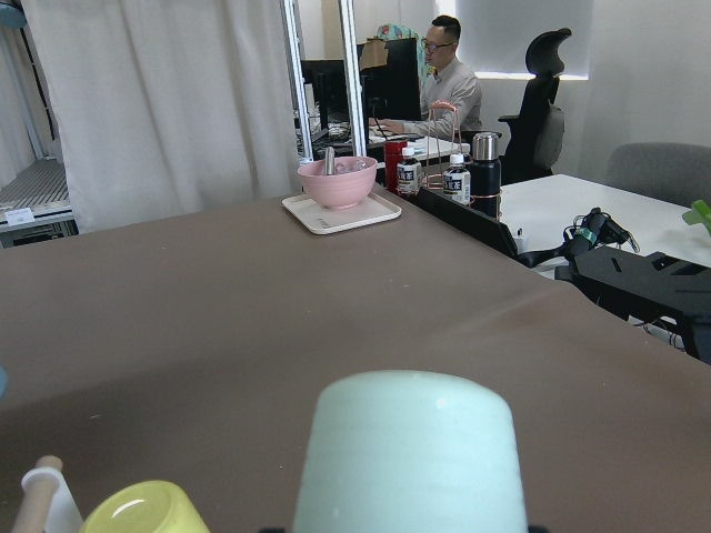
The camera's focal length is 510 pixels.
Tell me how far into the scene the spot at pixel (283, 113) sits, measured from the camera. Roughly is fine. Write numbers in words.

one hundred ninety centimetres

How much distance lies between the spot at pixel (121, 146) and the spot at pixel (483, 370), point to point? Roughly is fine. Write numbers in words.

one hundred fifty-nine centimetres

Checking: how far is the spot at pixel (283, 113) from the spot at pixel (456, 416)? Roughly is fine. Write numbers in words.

one hundred ninety centimetres

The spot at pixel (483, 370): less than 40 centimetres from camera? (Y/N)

N

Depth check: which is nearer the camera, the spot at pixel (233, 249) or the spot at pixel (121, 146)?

the spot at pixel (233, 249)

